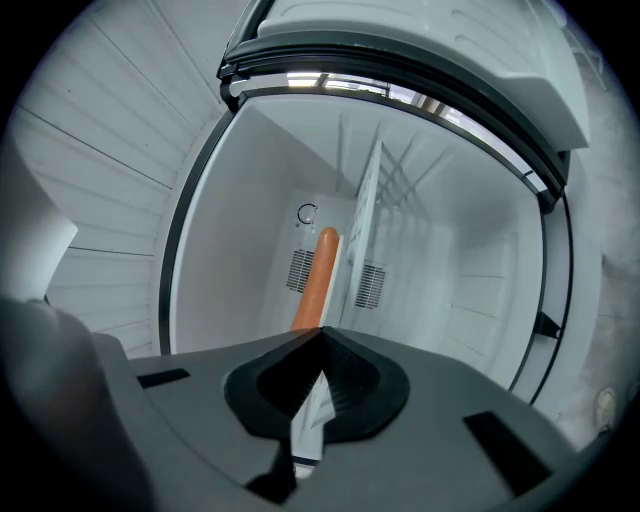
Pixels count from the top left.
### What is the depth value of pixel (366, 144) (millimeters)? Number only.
154

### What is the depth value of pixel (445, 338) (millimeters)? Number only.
241

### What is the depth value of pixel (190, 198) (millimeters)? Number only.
107

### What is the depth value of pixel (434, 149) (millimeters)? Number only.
125

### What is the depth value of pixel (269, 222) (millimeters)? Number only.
250

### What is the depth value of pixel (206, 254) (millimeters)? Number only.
132

